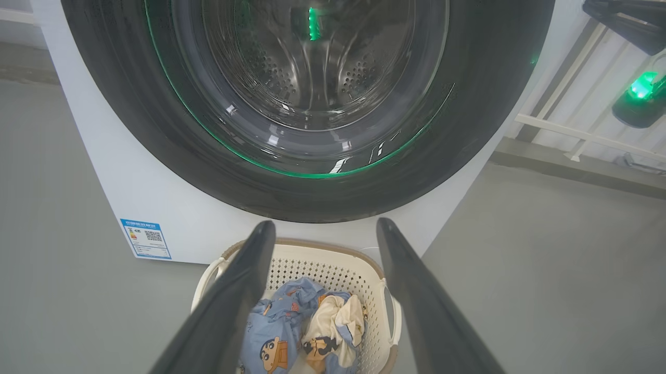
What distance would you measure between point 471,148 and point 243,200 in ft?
1.04

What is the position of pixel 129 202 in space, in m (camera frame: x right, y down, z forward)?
(-0.328, 0.033, 0.405)

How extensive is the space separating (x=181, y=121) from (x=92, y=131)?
0.14 m

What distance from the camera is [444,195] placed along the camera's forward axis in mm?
434

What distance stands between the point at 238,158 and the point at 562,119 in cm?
157.1

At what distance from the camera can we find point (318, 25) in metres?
0.31

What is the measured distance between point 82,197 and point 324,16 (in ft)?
2.27

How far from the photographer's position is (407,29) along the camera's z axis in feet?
1.00

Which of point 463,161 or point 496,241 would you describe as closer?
point 463,161

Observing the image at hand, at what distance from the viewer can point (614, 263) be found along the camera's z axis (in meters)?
0.83

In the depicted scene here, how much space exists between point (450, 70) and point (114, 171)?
47.8 centimetres

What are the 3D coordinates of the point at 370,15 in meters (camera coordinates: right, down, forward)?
(0.045, -0.198, 0.300)

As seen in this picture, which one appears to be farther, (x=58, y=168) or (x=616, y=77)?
(x=616, y=77)

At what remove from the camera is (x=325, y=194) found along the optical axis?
0.37 m

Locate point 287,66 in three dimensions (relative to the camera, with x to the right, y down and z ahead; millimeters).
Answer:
(-59, -153, 337)

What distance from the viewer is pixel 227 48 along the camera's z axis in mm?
313

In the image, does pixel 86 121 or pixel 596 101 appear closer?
pixel 86 121

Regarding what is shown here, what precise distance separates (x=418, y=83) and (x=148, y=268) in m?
0.58

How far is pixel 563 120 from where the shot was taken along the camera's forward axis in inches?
48.48

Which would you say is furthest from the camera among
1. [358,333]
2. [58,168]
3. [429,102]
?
[58,168]

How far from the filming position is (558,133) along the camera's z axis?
4.340 feet

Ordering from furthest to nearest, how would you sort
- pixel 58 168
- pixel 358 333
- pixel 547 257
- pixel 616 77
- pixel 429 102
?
pixel 616 77, pixel 547 257, pixel 58 168, pixel 358 333, pixel 429 102

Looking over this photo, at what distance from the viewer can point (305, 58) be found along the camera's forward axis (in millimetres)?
332
